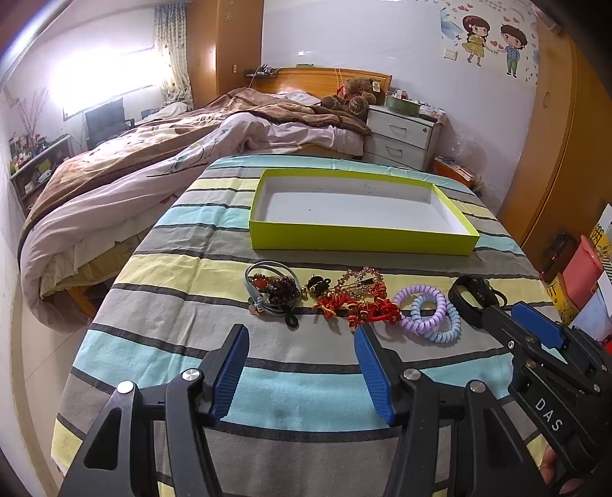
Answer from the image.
How far into the scene is the striped table seen at <291, 390>, counting from the camera? Roughly is fine.
14 cm

what is distance of pixel <219, 209> to the camera
Roughly is fine.
29 cm

How far away from the viewer does pixel <314, 141> sit? Roughly is fine.
98 cm

Determine the distance from the striped table seen at <291, 390> to pixel <358, 256>. Roughly is fine.
15 cm

Which is farther from the spot the photo was taken from, pixel <158, 158> or pixel <215, 224>?
pixel <158, 158>

Is it pixel <114, 333> or pixel <358, 256> that's closer to the camera?
pixel <114, 333>

Can you measure pixel <219, 209> to pixel <447, 273>? Roughly is fine.
30 cm

